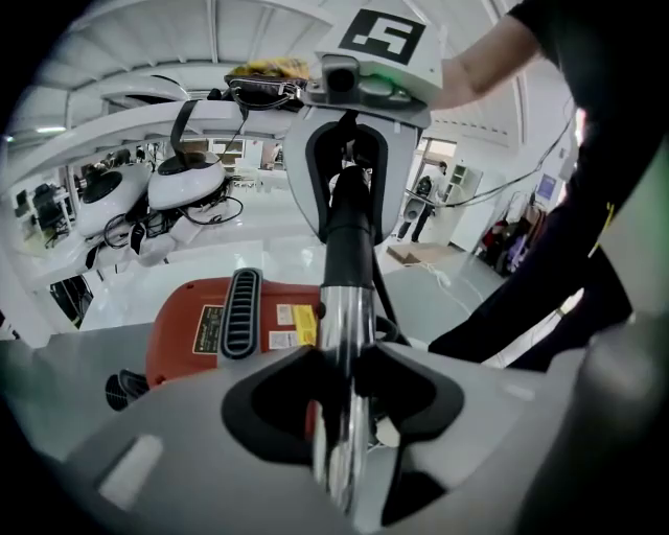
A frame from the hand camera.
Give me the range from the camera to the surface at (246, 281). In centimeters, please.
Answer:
14.9 cm
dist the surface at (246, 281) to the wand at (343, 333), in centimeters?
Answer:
11.8 cm
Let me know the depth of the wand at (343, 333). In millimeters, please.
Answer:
90 mm
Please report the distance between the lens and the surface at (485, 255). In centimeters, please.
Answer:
240.0 cm
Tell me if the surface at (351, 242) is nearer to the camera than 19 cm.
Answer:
Yes
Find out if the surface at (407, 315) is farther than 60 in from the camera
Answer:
No
